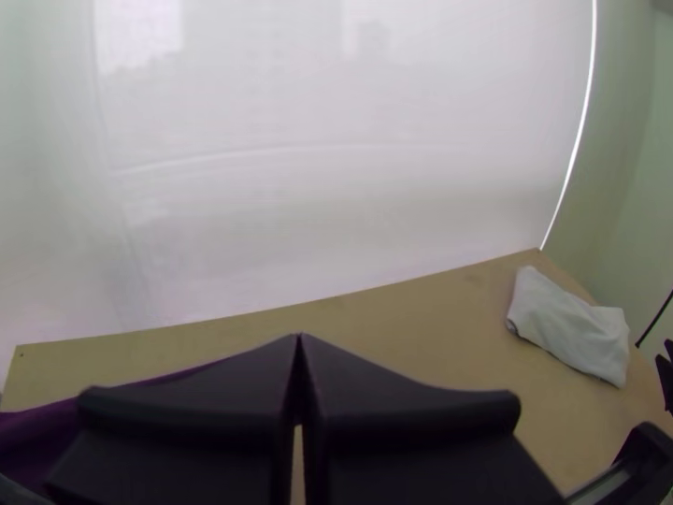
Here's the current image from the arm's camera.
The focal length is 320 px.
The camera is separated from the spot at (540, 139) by seventy-four centimetres.
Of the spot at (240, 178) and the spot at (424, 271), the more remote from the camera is the spot at (424, 271).
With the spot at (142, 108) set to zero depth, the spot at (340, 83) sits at ten centimetres.
